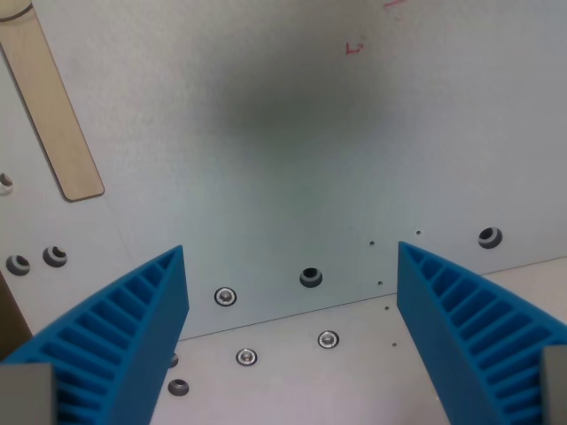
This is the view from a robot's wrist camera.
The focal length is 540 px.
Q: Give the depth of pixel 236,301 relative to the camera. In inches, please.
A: 18.5 inches
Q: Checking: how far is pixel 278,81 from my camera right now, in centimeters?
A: 38.7 centimeters
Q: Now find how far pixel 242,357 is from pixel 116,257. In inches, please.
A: 5.8 inches
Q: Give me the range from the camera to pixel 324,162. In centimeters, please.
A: 41.6 centimeters
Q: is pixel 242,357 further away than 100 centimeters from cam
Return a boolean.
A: False
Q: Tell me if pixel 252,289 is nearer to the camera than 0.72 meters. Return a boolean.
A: True
